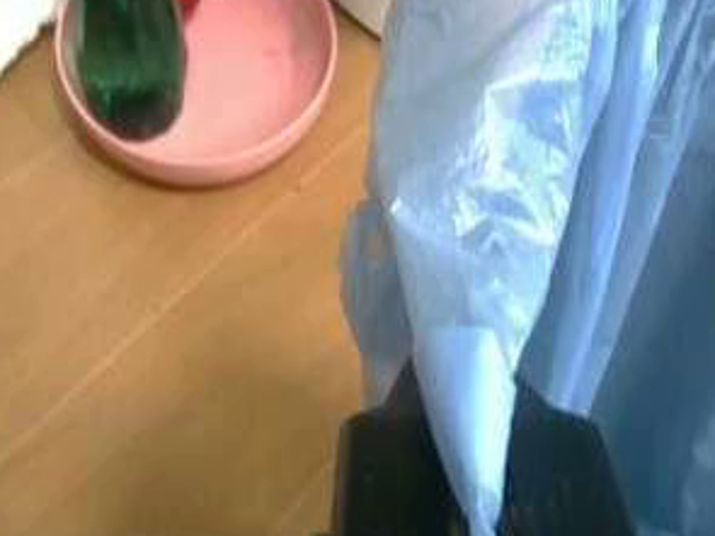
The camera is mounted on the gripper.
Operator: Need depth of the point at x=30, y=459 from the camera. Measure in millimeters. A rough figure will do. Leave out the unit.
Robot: 481
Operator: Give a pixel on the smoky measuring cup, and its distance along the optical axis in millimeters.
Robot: Smoky measuring cup not found.
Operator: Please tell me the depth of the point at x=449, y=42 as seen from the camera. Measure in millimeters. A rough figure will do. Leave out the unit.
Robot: 113
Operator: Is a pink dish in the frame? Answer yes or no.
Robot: Yes.
